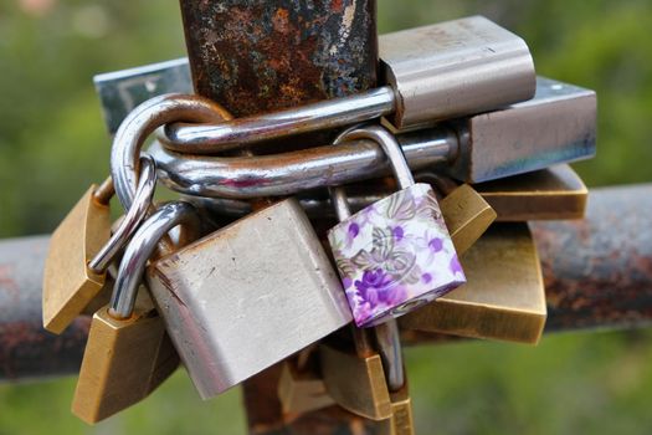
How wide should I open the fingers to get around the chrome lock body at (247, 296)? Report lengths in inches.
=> 1.9 inches.
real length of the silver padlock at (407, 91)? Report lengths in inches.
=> 4.1 inches.
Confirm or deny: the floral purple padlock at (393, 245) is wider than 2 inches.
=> Nope.
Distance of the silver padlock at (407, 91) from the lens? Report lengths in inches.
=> 14.2 inches.
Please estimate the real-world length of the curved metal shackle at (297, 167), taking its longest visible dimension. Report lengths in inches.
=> 3.2 inches.
